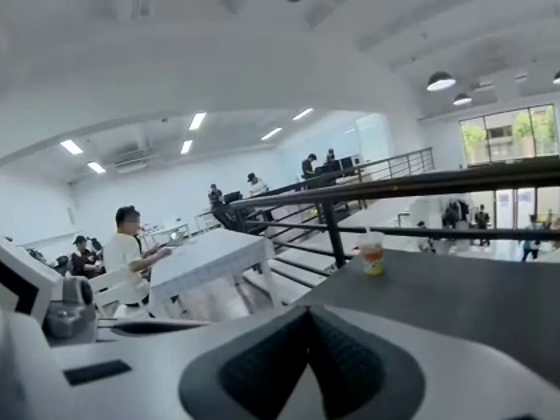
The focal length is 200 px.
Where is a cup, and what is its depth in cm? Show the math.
Pixel: (370, 243)
Edges: (370, 232), (370, 275)
Apparent span = 275 − 232 = 43 px
Real span ≈ 14.0 cm
Depth = focal length × real span / apparent span = 200 × 14.0 / 43 = 65.1 cm
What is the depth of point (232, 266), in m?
1.256
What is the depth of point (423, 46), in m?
3.486
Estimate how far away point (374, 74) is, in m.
4.194
